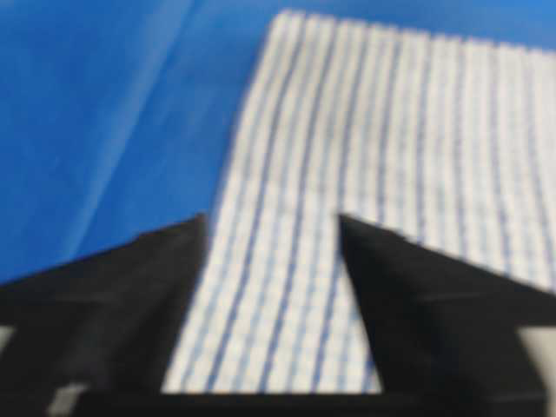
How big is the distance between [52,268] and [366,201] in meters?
0.255

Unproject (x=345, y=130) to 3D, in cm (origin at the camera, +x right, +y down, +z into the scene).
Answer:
(5.3, -5.1, 38.2)

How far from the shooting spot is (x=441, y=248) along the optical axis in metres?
0.123

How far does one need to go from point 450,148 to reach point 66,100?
26.9 centimetres

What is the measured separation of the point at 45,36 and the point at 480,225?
353 millimetres

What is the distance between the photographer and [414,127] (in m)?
0.388

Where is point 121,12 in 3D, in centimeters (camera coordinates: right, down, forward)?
(-12.2, -16.0, 45.8)

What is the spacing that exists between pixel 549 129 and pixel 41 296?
38.8 centimetres

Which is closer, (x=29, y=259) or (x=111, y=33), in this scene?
(x=29, y=259)

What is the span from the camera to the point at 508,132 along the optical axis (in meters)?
0.388

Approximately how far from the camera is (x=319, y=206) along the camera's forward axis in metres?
0.340

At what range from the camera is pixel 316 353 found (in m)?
0.281

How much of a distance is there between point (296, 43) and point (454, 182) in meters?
0.173

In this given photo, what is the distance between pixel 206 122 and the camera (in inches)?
15.01

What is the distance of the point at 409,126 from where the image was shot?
0.388m

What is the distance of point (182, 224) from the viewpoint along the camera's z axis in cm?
16.0

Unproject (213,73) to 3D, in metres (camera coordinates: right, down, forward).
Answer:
(-0.041, -0.099, 0.414)

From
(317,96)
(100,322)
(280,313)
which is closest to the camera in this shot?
(100,322)

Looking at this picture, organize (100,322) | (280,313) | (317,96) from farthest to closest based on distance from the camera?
1. (317,96)
2. (280,313)
3. (100,322)

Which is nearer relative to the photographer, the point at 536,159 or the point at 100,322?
the point at 100,322

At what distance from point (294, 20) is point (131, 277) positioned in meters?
0.383

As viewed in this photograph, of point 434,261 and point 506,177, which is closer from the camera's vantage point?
point 434,261

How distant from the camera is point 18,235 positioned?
31.6 centimetres
